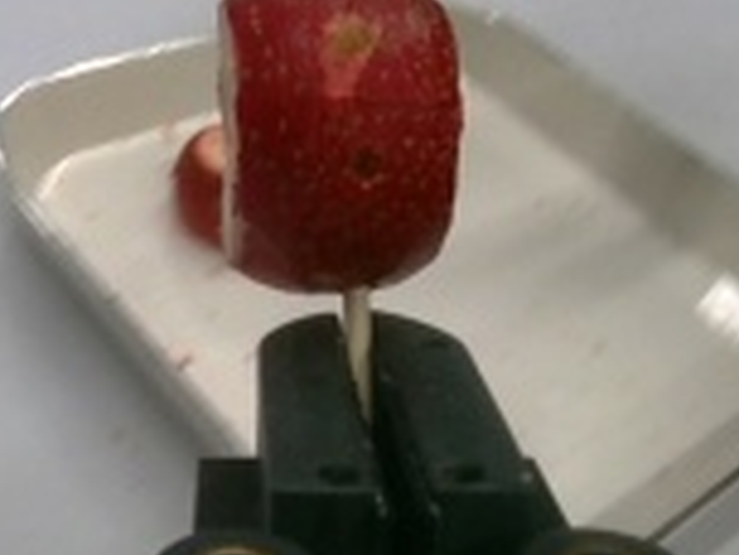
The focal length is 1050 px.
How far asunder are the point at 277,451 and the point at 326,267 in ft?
0.06

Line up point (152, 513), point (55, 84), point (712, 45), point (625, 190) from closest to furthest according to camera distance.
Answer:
point (152, 513)
point (55, 84)
point (625, 190)
point (712, 45)

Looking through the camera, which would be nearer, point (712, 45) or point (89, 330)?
point (89, 330)

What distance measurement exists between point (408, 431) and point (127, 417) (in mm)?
111

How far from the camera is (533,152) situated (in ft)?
0.91

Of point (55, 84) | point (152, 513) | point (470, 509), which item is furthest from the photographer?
point (55, 84)

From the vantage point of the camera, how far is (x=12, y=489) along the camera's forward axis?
0.17 metres

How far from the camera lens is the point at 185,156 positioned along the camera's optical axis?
21.3cm

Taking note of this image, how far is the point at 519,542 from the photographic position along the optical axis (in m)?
0.08

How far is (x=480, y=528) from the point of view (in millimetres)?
76

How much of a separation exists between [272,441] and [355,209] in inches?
0.83

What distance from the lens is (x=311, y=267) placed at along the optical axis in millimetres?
93

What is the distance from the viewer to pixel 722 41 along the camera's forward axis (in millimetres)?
357

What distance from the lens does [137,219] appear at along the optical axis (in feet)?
0.72

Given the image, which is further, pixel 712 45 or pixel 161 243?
pixel 712 45

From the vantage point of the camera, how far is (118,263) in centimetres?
20.9

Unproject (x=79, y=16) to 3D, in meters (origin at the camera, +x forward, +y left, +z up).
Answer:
(0.276, 0.078, 0.069)

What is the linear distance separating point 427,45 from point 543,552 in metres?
0.04

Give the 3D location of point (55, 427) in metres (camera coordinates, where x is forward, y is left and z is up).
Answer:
(0.179, 0.055, -0.026)

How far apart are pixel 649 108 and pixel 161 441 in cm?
19.1

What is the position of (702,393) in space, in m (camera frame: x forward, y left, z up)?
(0.225, -0.068, -0.024)

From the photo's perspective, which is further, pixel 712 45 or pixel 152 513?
pixel 712 45

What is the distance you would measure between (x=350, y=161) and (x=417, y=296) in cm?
13.6
